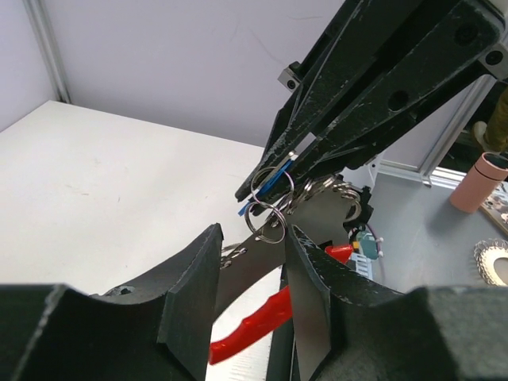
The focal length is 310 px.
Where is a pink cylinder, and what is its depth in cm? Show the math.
Position in the image: (489, 171)
Endpoints: (468, 173), (492, 191)
Size in the image = √((492 − 468)² + (191 − 173)²) = 30 px
Physical size ≈ 6.3 cm
Depth = focal length × physical size / size in the image = 310 × 6.3 / 30 = 65.1 cm
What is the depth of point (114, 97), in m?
0.840
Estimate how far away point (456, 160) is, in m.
2.251
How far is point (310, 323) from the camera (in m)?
0.083
